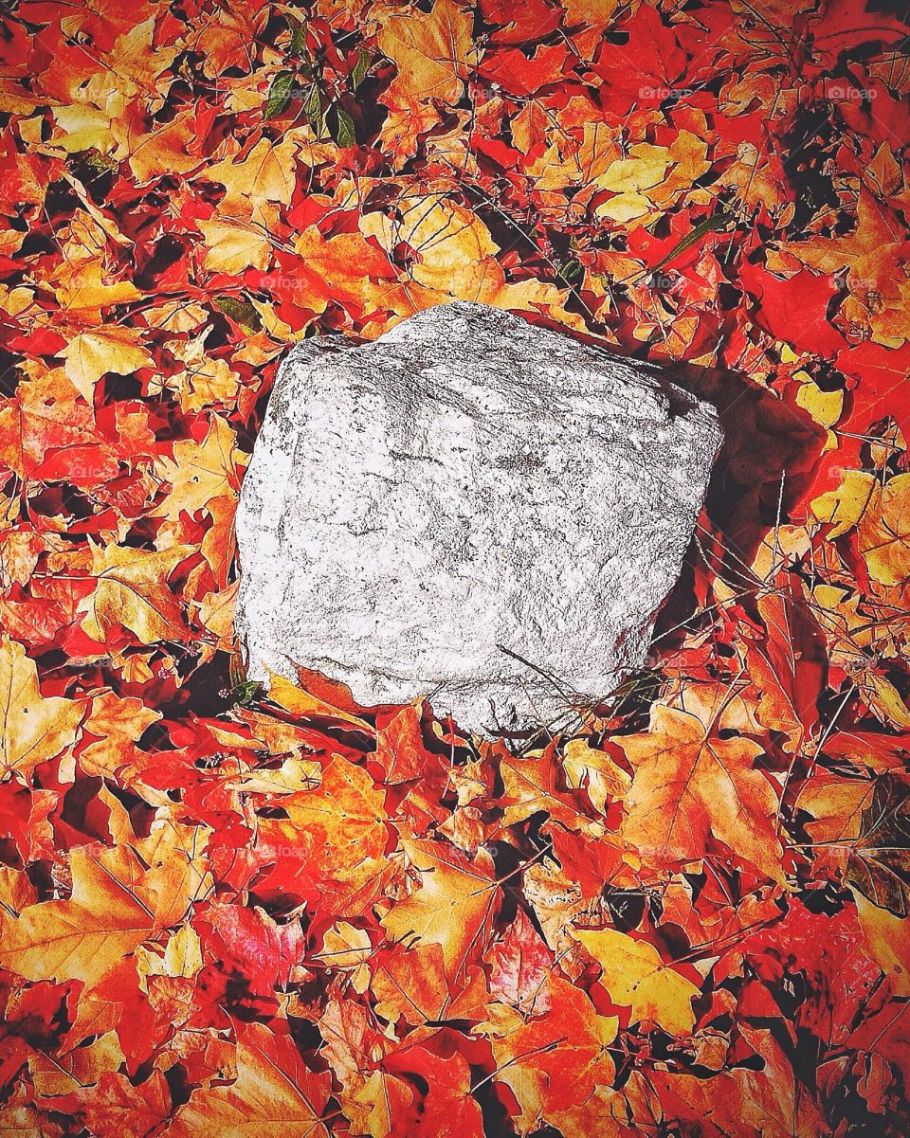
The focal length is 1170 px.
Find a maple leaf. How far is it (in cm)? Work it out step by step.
Position in the image: (700, 794)
Edge pixels: (627, 735), (781, 870)
Size in the image = sqrt((781 - 627)^2 + (870 - 735)^2) = 205 px
Actual size: about 10.9 cm
Distance from the camera = focal length * actual size / size in the image = 1170 * 10.9 / 205 = 62.2 cm
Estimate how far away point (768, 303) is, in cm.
79.1
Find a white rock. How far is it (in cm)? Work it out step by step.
Position in the image: (466, 514)
Edge pixels: (241, 555), (708, 474)
Size in the image = sqrt((708 - 241)^2 + (555 - 474)^2) = 474 px
Actual size: about 26.3 cm
Distance from the camera = focal length * actual size / size in the image = 1170 * 26.3 / 474 = 64.9 cm
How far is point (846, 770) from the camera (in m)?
0.66
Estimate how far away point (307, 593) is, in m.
0.63
